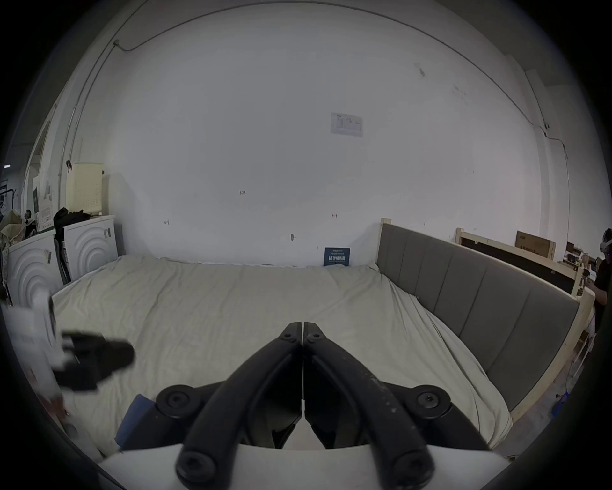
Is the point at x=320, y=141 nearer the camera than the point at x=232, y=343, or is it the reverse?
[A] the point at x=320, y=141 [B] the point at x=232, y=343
B
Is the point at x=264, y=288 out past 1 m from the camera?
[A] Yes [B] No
B
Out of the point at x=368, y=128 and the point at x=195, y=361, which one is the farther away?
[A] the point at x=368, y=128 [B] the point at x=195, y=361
A
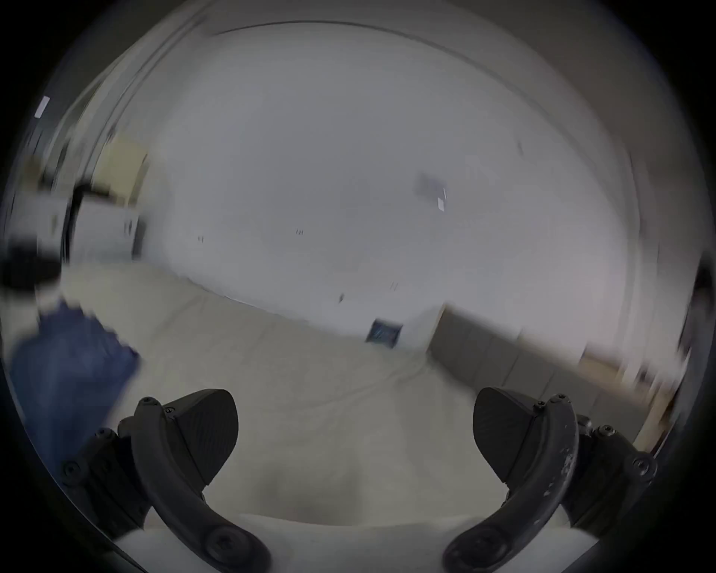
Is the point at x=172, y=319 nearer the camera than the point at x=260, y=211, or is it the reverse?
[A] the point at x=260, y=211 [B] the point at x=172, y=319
B
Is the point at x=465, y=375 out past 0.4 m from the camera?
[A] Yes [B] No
A
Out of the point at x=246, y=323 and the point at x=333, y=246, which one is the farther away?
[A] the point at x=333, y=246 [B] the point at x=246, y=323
A
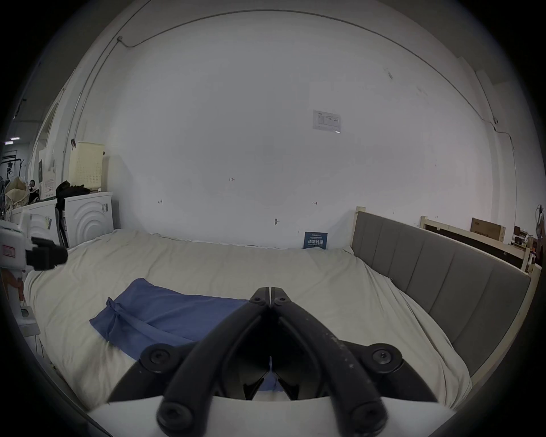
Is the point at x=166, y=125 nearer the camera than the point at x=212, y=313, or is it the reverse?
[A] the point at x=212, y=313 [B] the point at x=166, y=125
A
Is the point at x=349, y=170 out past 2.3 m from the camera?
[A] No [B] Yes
A
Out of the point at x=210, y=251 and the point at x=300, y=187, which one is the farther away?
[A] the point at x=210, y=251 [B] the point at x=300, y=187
B
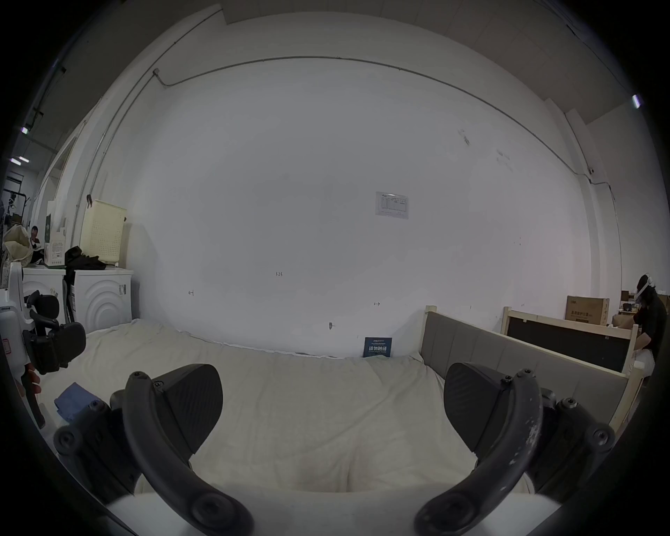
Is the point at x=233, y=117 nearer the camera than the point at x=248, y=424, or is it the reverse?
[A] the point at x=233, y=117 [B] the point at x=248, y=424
B
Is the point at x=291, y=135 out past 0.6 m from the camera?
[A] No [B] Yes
B
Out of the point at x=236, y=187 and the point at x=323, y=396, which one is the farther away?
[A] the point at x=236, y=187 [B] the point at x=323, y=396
A
